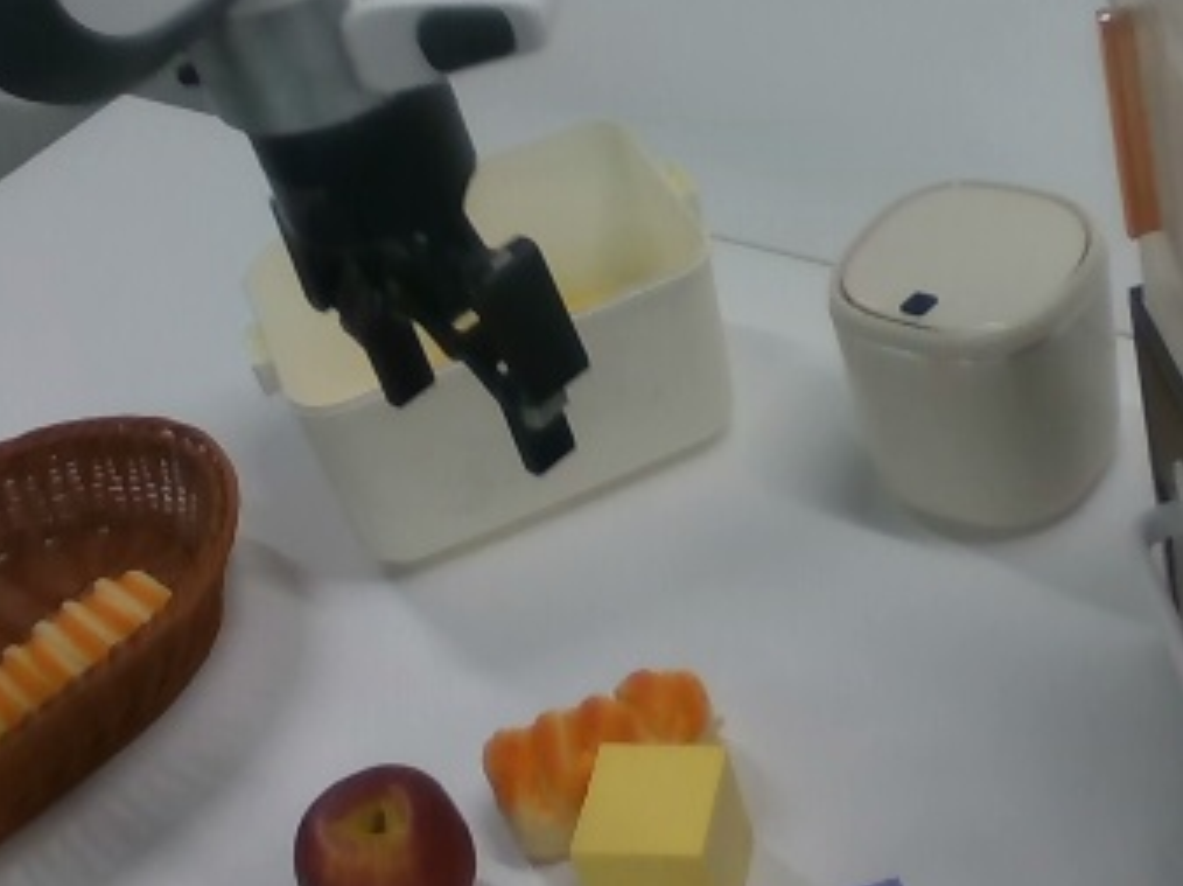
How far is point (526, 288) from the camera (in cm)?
75.4
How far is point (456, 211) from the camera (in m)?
0.765
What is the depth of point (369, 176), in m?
0.741
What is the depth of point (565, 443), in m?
0.804
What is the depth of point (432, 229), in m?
0.760
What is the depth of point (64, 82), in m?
0.631
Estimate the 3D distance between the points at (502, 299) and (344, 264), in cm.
8.4
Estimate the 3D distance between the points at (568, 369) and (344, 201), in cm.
10.2
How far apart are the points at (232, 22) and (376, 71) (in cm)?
5.0
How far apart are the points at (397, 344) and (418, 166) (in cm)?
13.7
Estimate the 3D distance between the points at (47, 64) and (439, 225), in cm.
17.8
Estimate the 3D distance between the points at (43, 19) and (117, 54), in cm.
2.6
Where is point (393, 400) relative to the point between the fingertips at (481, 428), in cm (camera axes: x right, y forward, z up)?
-3.8, 2.3, 0.9
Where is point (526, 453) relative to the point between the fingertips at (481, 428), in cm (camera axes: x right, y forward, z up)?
2.1, -4.6, -0.4
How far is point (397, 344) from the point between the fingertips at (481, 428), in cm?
5.1
